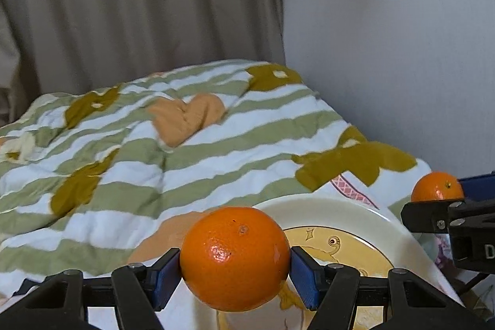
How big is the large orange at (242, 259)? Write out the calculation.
Physical size: about 5.2 cm
Opposite edges: (180, 259), (289, 259)
Size in the image = 289 - 180 = 109 px
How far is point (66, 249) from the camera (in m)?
0.46
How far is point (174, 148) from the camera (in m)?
0.73
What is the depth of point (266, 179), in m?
0.54
